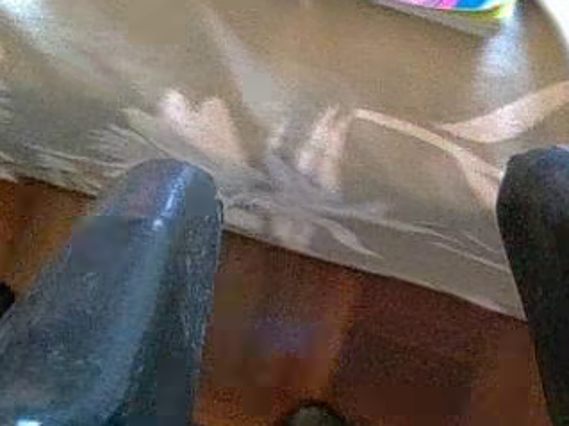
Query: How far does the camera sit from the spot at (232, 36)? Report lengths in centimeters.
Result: 26.9 cm
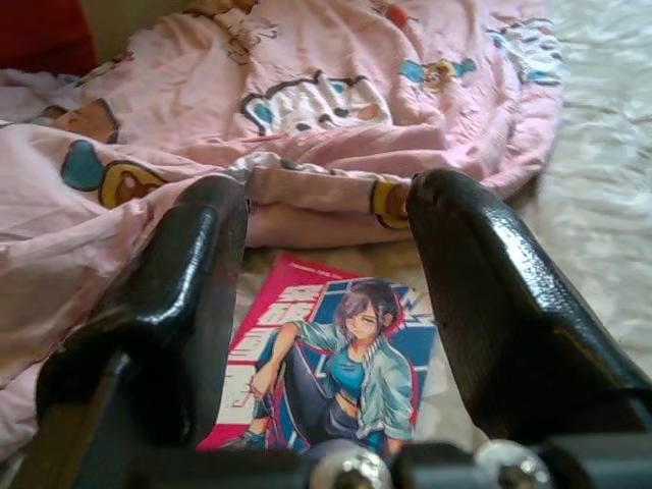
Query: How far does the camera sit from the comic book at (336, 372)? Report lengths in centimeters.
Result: 30.2 cm
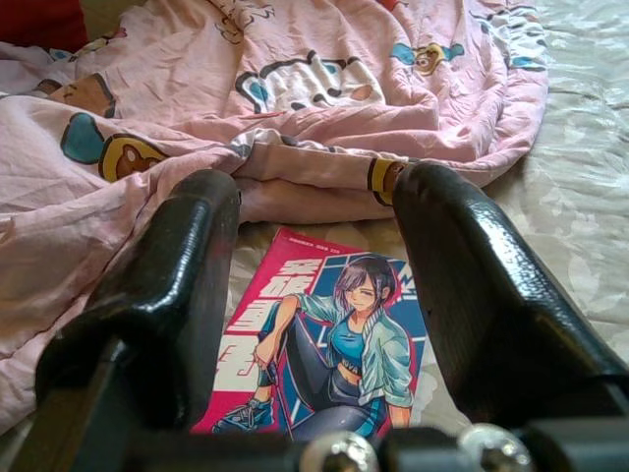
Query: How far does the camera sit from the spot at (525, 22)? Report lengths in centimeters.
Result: 65.6 cm
